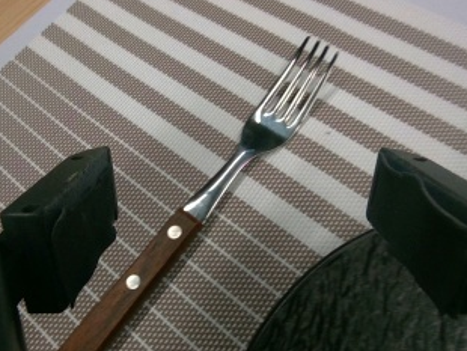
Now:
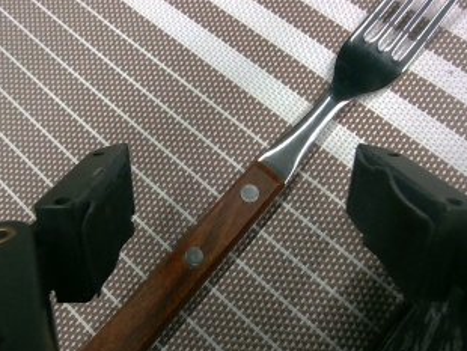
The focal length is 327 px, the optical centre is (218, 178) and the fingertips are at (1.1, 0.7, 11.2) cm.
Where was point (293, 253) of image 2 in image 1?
[213, 276]
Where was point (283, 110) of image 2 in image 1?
[206, 167]
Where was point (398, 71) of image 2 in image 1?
[290, 133]
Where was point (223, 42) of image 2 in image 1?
[162, 119]
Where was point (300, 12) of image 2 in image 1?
[219, 94]
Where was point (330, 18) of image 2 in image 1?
[241, 97]
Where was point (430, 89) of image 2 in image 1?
[313, 146]
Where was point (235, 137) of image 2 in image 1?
[170, 190]
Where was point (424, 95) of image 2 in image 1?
[309, 151]
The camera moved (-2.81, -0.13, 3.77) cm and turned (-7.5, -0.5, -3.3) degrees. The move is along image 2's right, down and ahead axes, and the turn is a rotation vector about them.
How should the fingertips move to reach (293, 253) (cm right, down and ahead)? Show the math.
Same point in image 1: (213, 276)
Lens distortion: small
Corrected for the turn = (213, 276) rotated by (7.5, 0.5, 3.3) degrees = (212, 231)
Parallax in x = 212 − 293 = -81 px
Pixels from centre = 212 − 218 = -6 px
Depth = (focal length × move right − pixels from centre × move ahead) / parallax = (327 × (-2.81) − (-6) × 3.77) / (-81) = (-918.87 − (-22.62)) / (-81) = -896.25 / (-81) = 11.1 cm
Right of the camera = (x − centre x) × depth / focal length = (293 − 218) × 11.1 / 327 = 2.5 cm
Down from the camera = (y − centre y) × depth / focal length = (253 − 178) × 11.1 / 327 = 2.5 cm
From the fingertips = (right, down, depth) − fingertips = (2.5, 2.5, 11.1) − (1.1, 0.7, 11.2) = (1.4, 1.8, -0.1) cm
Between the fingers? maybe
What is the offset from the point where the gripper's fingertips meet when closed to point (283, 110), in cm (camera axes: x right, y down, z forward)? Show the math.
Same point in image 1: (206, 167)
Lens distortion: small
Corrected for the turn = (206, 167) rotated by (7.5, 0.5, 3.3) degrees = (211, 123)
Parallax in x = 211 − 283 = -72 px
Pixels from centre = 211 − 218 = -7 px
Depth = (focal length × move right − pixels from centre × move ahead) / parallax = (327 × (-2.81) − (-7) × 3.77) / (-72) = (-918.87 − (-26.39)) / (-72) = -892.48 / (-72) = 12.4 cm
Right of the camera = (x − centre x) × depth / focal length = (283 − 218) × 12.4 / 327 = 2.5 cm
Down from the camera = (y − centre y) × depth / focal length = (110 − 178) × 12.4 / 327 = -2.6 cm
From the fingertips = (right, down, depth) − fingertips = (2.5, -2.6, 12.4) − (1.1, 0.7, 11.2) = (1.4, -3.3, 1.2) cm
Between the fingers? no
